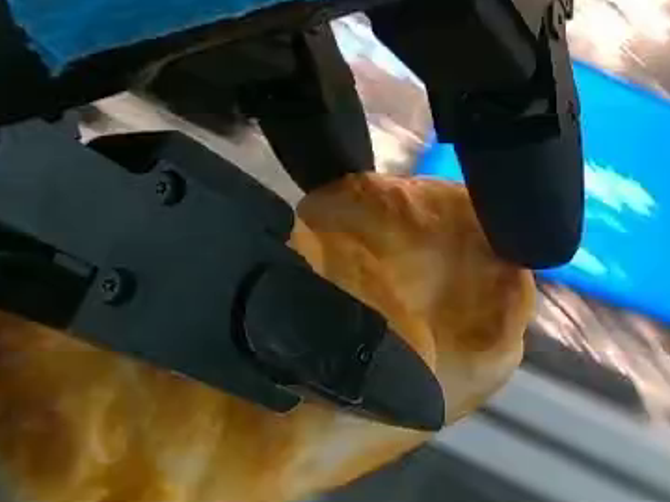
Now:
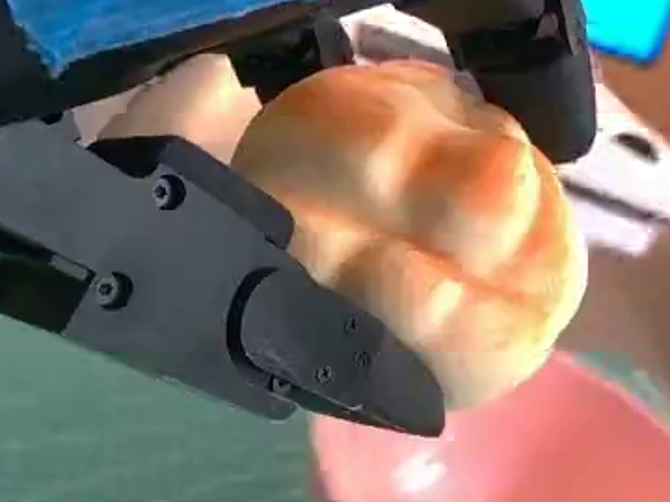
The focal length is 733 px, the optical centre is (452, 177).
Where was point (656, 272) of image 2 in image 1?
out of view
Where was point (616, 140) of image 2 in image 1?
out of view
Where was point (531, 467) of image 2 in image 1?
out of view
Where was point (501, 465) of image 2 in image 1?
out of view
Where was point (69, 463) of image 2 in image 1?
out of view
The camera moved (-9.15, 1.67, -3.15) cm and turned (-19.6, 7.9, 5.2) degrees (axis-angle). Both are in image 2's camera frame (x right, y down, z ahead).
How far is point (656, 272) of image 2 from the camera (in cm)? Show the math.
Match in image 1: out of view, so can't triangulate
Depth by eye ≈ 289.6 cm
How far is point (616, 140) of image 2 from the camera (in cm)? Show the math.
Match in image 1: out of view, so can't triangulate
Depth by eye ≈ 131.0 cm
